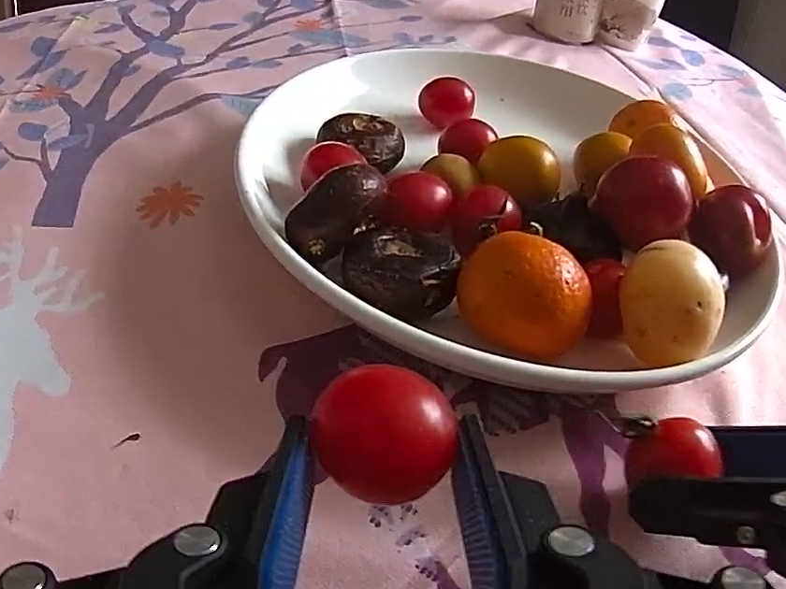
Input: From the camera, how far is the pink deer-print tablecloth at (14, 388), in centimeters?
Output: 17.6 cm
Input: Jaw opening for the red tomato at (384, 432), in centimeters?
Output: 3.0 cm
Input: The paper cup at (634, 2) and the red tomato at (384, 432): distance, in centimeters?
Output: 53.3 cm
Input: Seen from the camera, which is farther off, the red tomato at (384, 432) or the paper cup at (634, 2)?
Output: the paper cup
